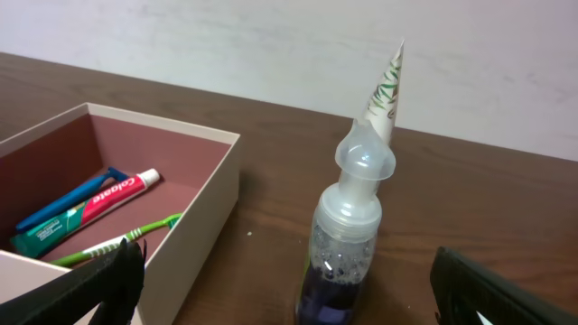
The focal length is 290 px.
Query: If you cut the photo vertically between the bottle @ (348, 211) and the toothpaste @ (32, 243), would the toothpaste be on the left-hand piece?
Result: Yes.
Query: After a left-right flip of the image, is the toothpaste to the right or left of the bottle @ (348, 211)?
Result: Right.
